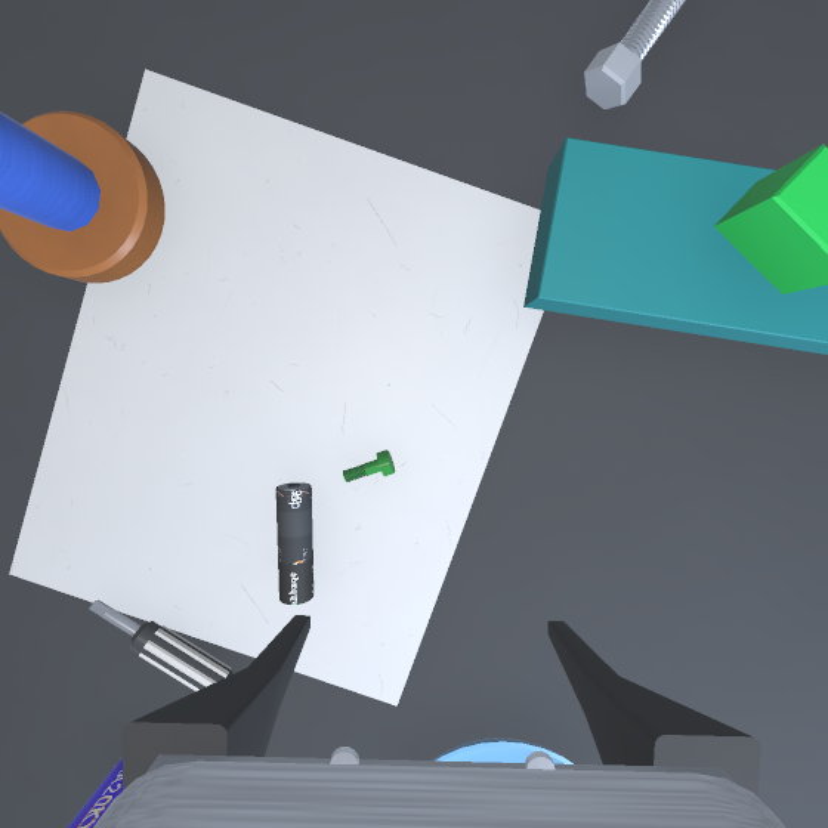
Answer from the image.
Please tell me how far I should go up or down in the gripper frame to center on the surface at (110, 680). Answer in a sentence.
The TCP, moving up or down in the tool frame to center on the surface at (110, 680), needs to go 117 mm down.
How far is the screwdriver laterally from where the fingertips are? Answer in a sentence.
The off-center distance of the screwdriver from the gripper centerline is 158 mm to the left.
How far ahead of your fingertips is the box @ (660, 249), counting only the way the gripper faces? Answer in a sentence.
In the pointing direction, the distance still to close between the jaws and the box @ (660, 249) is 90 mm.
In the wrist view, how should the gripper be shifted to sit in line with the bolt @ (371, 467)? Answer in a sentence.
Depth aside, aligning with the bolt @ (371, 467) needs a move of 31 mm to the left and 31 mm up.
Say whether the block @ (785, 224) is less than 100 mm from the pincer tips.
Nope
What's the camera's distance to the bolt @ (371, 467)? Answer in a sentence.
The estimated depth of the bolt @ (371, 467) from the camera is 265 mm.
